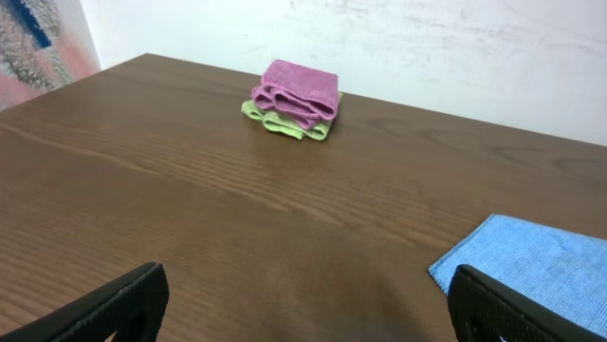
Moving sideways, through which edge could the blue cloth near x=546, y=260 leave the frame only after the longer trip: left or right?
left
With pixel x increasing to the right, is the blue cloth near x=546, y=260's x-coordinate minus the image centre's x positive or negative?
positive
